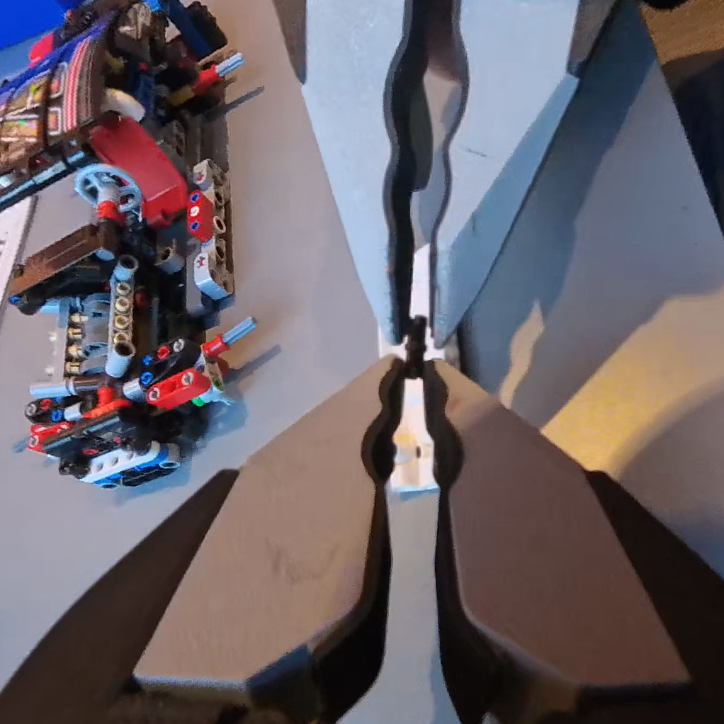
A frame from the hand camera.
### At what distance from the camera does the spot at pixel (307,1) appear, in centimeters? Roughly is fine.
14 centimeters.

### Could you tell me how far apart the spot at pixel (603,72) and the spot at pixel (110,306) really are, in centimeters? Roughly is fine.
21 centimeters.

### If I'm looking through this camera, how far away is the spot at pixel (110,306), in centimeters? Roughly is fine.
24 centimeters.

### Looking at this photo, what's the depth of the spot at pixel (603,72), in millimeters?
219 millimeters.

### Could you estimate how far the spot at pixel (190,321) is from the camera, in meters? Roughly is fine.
0.26 meters.

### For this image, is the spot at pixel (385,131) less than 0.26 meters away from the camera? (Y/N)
Y.

